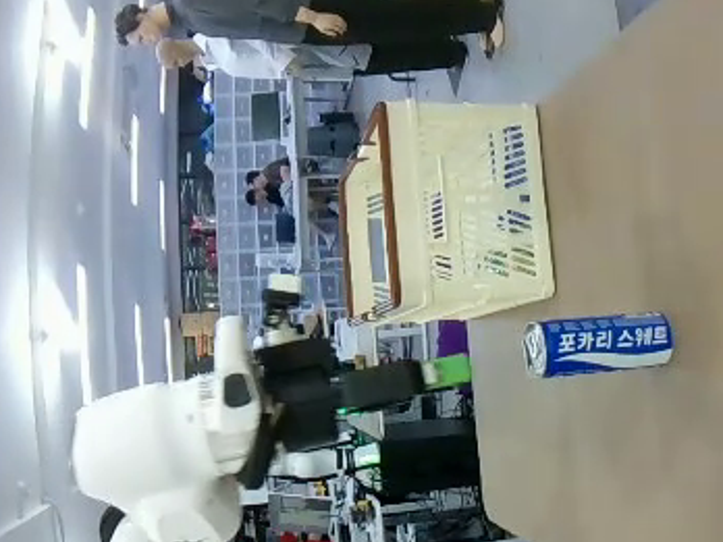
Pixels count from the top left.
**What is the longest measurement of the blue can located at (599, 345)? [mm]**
140 millimeters

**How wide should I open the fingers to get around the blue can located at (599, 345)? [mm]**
50 millimeters

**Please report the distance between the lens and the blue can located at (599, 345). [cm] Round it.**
66 centimeters

